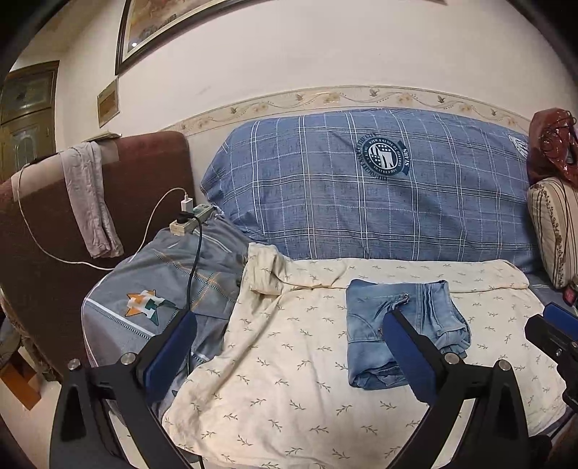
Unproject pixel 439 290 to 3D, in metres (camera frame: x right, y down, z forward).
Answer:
(0.289, 0.082, 0.348)

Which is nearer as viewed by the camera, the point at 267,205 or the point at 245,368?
the point at 245,368

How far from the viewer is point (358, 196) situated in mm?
567

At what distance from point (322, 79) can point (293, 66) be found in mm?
137

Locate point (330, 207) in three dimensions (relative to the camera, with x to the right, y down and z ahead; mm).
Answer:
(115, -110, 591)

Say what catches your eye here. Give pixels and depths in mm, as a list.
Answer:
- floral border strip (361, 97): 683 mm
- blue checked cushion (361, 202): 566 mm

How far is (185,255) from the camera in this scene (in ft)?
1.627

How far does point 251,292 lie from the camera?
487 mm

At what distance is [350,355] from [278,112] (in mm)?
882

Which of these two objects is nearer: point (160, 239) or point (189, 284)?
point (189, 284)

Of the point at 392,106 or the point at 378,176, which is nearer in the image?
the point at 378,176

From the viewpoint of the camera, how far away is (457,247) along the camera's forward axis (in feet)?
1.626

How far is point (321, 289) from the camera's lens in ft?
1.709

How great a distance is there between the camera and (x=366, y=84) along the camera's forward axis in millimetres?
653

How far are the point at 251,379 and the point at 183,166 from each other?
3.174 feet

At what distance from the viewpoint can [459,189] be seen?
18.74 inches

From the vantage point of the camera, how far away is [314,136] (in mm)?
584

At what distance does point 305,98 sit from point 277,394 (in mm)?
943
